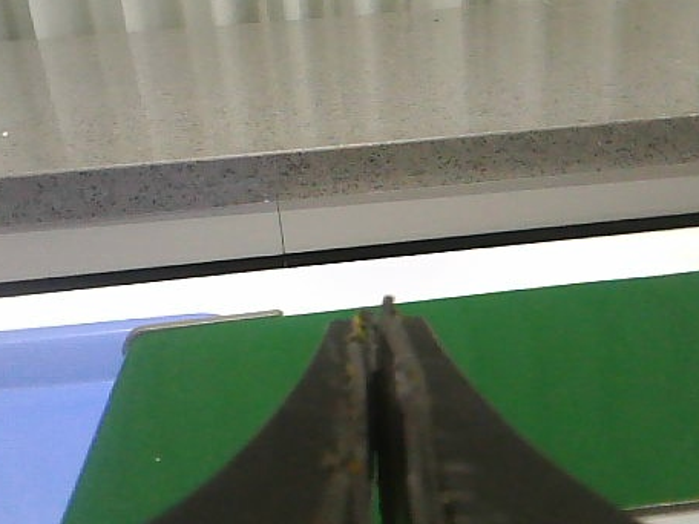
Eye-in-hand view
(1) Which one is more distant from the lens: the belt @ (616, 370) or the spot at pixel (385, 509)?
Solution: The belt @ (616, 370).
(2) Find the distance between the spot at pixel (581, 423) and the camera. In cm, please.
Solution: About 30 centimeters.
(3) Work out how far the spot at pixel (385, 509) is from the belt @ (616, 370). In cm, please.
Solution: About 25 centimeters.
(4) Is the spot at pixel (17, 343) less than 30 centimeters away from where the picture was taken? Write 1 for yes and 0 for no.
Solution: 0
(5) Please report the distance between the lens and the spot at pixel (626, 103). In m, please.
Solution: About 0.59 meters.
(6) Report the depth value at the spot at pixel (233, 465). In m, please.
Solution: About 0.08 meters.
